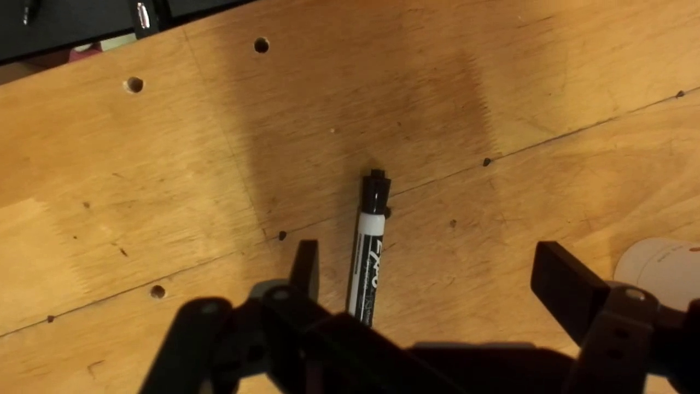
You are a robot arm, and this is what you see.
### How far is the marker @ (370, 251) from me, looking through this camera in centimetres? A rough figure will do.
26 centimetres

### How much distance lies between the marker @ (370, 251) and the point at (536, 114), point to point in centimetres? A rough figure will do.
15 centimetres

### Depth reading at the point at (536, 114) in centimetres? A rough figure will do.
27 centimetres

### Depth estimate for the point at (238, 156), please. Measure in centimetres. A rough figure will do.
26 centimetres

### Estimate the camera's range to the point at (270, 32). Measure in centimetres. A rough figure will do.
25 centimetres

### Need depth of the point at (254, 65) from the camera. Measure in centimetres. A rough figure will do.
25 centimetres

